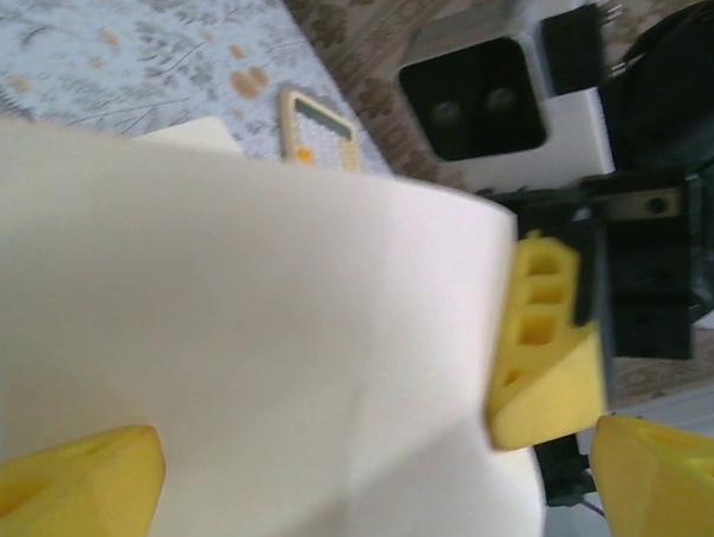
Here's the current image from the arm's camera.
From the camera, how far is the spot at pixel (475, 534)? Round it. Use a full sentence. The camera sees the spot at pixel (475, 534) at a depth of 11 centimetres.
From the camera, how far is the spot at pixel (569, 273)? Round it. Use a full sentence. The camera sees the spot at pixel (569, 273) at a depth of 13 centimetres.
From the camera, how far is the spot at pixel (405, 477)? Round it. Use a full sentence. The camera sees the spot at pixel (405, 477) at a depth of 10 centimetres.
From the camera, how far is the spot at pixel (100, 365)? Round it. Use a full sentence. The camera sees the spot at pixel (100, 365) at a depth of 8 centimetres.
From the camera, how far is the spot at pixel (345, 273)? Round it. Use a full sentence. The camera sees the spot at pixel (345, 273) at a depth of 9 centimetres.
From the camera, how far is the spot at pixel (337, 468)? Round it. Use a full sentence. The camera sees the spot at pixel (337, 468) at a depth of 9 centimetres.
